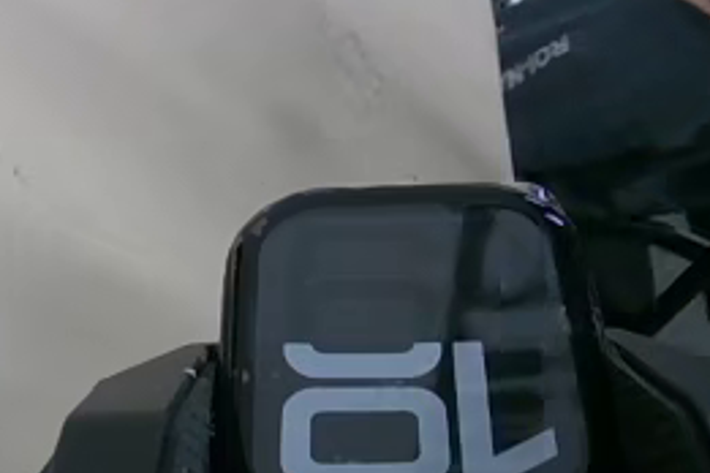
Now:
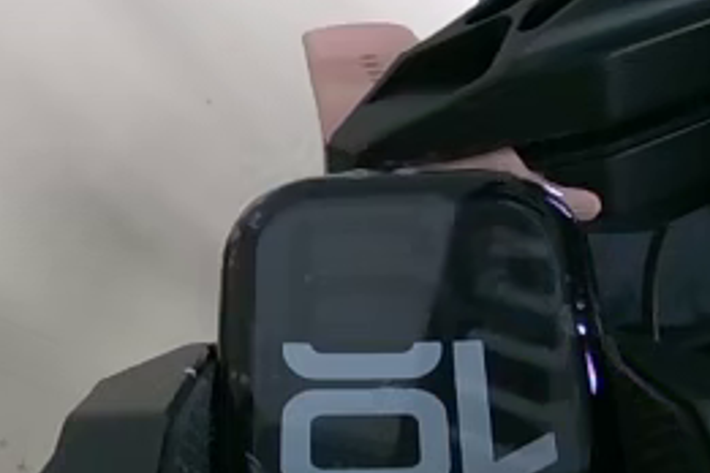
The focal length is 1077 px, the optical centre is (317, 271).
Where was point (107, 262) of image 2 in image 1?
[265, 97]
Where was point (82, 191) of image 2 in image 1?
[231, 28]
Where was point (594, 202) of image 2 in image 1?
moved
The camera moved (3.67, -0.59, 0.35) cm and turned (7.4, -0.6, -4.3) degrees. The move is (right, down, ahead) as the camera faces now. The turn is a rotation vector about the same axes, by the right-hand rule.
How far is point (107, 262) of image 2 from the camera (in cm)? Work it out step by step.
Match in image 1: (265, 97)
Lens distortion: small
With the camera's turn undone = (265, 97) rotated by (-7.4, 0.6, 4.3) degrees = (285, 235)
Shift in x = 285 - 107 = 178 px
Pixels from centre = 285 - 317 = -32 px
Depth = (focal length * move right - pixels from centre * move ahead) / shift = (1077 * 3.67 - (-32) * 0.35) / 178 = (3952.59 - (-11.2)) / 178 = 3963.79 / 178 = 22.3 cm
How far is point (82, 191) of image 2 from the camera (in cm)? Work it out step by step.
Match in image 1: (231, 28)
Lens distortion: small
With the camera's turn undone = (231, 28) rotated by (-7.4, 0.6, 4.3) degrees = (257, 166)
Shift in x = 257 - 82 = 175 px
Pixels from centre = 257 - 317 = -60 px
Depth = (focal length * move right - pixels from centre * move ahead) / shift = (1077 * 3.67 - (-60) * 0.35) / 175 = (3952.59 - (-21)) / 175 = 3973.59 / 175 = 22.7 cm
